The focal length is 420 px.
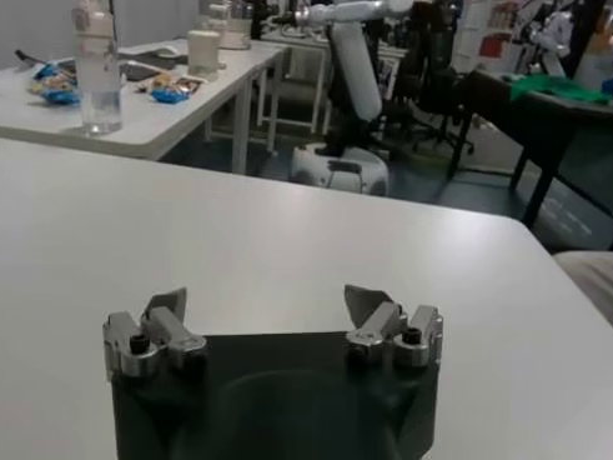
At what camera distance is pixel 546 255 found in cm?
54.3

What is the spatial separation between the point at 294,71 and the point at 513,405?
5068 mm

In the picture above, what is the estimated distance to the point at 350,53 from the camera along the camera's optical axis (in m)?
2.091

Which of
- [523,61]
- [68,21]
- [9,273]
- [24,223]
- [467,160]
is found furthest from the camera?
[523,61]

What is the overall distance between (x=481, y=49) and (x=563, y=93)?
9.132 feet

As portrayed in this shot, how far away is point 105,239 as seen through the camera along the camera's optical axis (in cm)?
43.2

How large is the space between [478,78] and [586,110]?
3.032 feet

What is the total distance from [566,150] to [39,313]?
217.8 centimetres

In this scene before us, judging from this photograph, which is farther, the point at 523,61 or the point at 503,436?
the point at 523,61

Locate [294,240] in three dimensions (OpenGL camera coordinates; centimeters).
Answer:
(-1.6, -1.3, -48.7)

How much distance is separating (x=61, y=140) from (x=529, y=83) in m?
2.443

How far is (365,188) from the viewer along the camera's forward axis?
226.0cm

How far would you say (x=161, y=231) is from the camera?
0.461 m

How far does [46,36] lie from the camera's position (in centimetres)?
215.0

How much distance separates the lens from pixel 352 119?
7.676ft

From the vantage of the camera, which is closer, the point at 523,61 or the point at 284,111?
the point at 284,111

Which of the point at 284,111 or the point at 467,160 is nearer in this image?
the point at 467,160

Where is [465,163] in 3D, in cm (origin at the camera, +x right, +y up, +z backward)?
(128.5, 54.4, -347.4)

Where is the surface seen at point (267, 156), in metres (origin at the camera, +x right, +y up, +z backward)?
(-0.294, 0.543, -3.078)

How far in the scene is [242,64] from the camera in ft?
5.566

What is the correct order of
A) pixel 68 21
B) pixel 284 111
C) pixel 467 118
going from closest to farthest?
pixel 68 21 < pixel 467 118 < pixel 284 111

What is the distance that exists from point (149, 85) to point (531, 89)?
1.964 metres

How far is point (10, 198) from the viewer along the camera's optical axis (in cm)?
47.7
